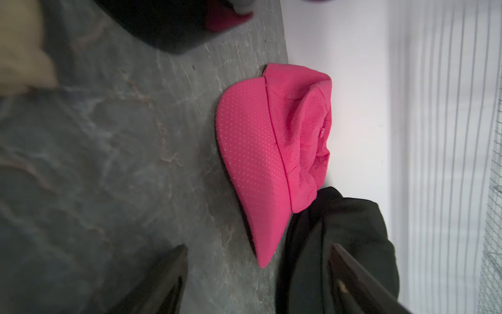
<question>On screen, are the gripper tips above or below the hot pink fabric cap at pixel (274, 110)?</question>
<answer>In the image, the gripper tips are below the hot pink fabric cap at pixel (274, 110).</answer>
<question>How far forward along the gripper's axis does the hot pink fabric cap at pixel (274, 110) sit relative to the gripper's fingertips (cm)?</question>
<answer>Estimated 11.9 centimetres.</answer>
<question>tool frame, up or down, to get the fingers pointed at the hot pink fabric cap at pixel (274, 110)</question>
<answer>For pointing at the hot pink fabric cap at pixel (274, 110), the required vertical shift in the gripper's frame is up.</answer>
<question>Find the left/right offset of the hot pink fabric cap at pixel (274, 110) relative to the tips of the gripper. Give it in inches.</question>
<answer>For the hot pink fabric cap at pixel (274, 110): 0.9 inches to the right.</answer>
